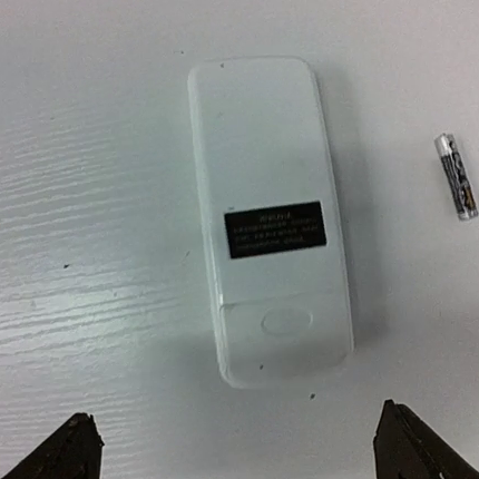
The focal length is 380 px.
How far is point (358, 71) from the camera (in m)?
0.168
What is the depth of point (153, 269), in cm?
15.5
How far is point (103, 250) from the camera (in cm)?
15.4
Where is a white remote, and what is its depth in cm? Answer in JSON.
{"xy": [269, 218], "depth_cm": 14.2}
